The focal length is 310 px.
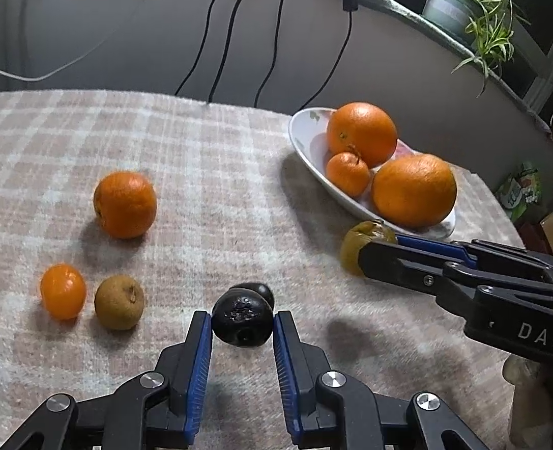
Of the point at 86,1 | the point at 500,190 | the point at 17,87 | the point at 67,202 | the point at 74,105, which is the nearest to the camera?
the point at 67,202

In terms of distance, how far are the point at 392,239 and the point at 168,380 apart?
0.139 metres

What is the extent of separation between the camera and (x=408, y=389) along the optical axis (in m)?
0.161

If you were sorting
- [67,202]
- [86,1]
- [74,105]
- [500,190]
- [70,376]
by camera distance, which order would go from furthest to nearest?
[500,190]
[86,1]
[74,105]
[67,202]
[70,376]

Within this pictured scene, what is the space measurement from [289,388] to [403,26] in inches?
21.28

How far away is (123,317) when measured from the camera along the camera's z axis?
0.124 m

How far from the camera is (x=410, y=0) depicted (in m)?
0.919

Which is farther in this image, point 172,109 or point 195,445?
point 172,109

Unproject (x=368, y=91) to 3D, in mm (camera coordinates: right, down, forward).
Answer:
(164, -232, 499)

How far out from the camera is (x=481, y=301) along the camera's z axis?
91mm

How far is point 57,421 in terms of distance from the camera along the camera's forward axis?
50 mm

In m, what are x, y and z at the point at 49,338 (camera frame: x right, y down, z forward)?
(-0.105, 0.052, 0.110)

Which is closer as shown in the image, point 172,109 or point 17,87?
point 172,109

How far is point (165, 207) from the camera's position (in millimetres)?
195

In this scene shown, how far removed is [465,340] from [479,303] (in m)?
0.151

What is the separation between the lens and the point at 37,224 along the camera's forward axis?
0.485 ft

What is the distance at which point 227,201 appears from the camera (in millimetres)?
218

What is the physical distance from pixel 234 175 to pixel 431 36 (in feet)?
1.514

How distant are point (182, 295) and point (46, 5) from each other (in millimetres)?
454

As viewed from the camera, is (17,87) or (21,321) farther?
(17,87)

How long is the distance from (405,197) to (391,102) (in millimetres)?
379

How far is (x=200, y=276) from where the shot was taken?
6.69 inches

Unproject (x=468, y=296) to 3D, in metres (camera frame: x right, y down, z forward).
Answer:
(0.074, 0.025, 0.100)
